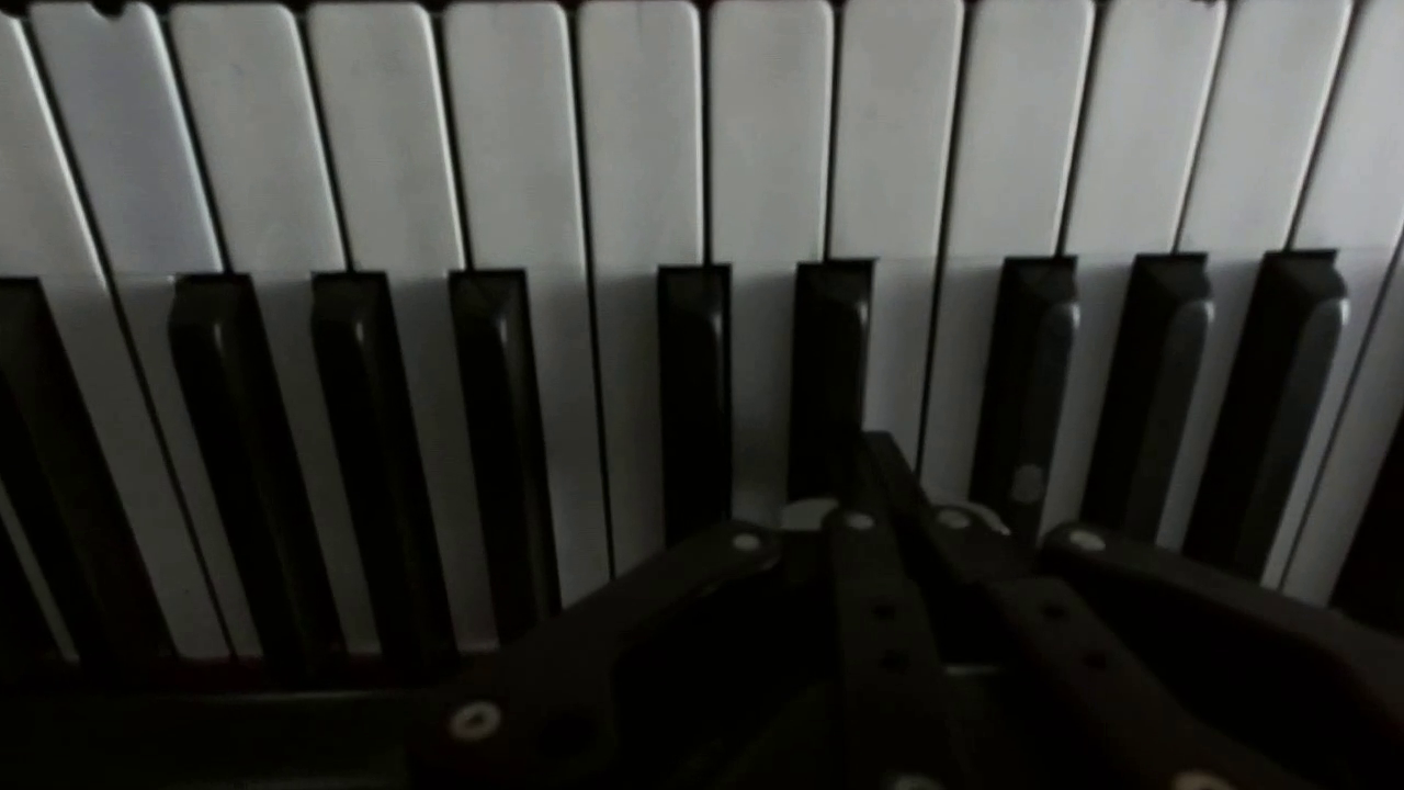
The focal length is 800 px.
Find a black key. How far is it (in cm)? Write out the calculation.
Pixel: (834, 351)
Edge pixels: (825, 495), (834, 260)
Apparent size = sqrt((834 - 825)^2 + (495 - 260)^2) = 235 px
True size ≈ 4.9 cm
Depth = focal length * true size / apparent size = 800 * 4.9 / 235 = 16.7 cm
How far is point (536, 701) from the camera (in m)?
0.09
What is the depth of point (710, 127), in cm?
15.1
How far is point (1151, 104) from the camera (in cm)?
15.1
